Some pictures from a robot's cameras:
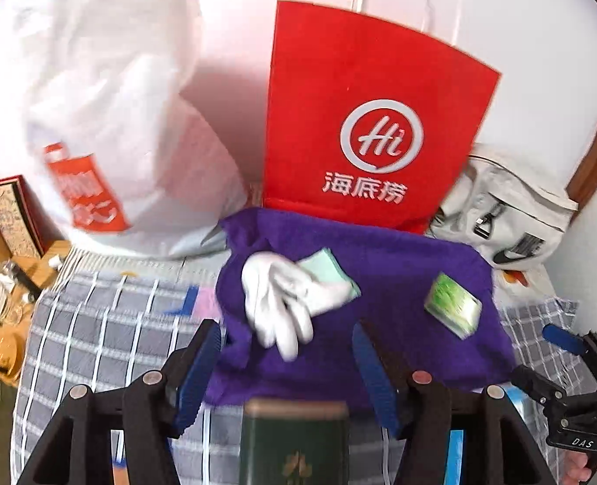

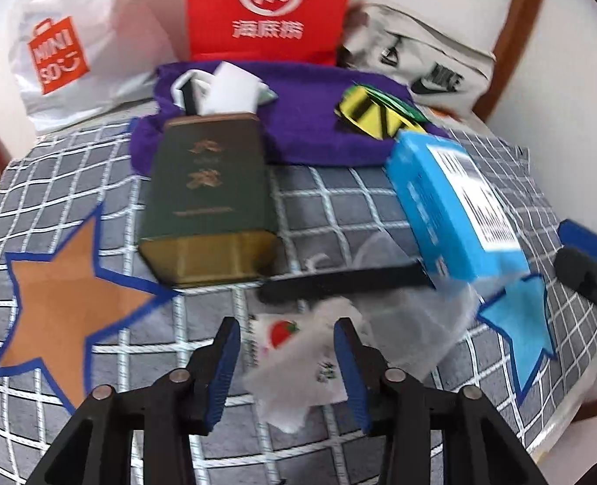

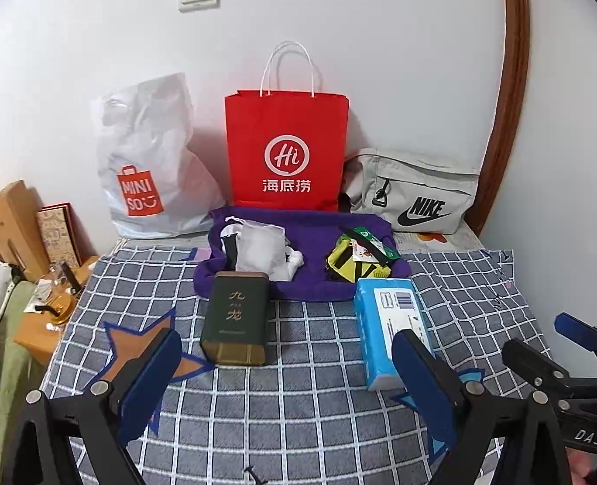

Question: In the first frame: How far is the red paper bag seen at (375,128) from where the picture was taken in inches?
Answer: 9.3 inches.

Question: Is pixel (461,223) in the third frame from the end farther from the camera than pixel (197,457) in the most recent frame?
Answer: Yep.

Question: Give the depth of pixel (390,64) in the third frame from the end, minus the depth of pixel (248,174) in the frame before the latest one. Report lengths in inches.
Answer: 1.2 inches.

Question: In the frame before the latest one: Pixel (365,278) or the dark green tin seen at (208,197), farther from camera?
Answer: Pixel (365,278).

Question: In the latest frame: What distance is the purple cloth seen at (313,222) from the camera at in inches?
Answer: 22.4 inches.

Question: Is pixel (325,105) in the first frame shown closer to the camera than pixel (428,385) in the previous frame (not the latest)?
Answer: Nope.

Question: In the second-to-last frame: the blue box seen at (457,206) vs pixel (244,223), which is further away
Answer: The blue box seen at (457,206).

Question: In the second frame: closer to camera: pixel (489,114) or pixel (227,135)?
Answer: Pixel (227,135).

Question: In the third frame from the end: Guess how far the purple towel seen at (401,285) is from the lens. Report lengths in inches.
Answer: 12.6 inches.

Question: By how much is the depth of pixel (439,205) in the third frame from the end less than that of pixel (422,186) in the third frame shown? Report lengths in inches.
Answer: 8.8 inches.

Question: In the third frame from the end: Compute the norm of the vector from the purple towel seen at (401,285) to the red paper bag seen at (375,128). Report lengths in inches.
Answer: 7.6 inches.

